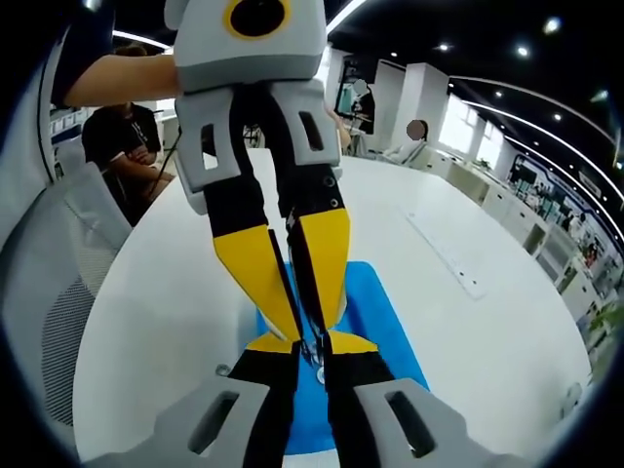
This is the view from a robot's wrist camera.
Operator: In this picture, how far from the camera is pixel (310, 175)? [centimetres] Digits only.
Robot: 8.5
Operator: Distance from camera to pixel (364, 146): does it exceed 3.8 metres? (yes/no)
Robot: no
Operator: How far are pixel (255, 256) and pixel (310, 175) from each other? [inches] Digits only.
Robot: 1.6
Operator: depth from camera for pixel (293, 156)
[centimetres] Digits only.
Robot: 8.5
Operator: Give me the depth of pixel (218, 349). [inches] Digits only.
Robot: 6.5
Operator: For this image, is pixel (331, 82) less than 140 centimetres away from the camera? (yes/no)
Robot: no
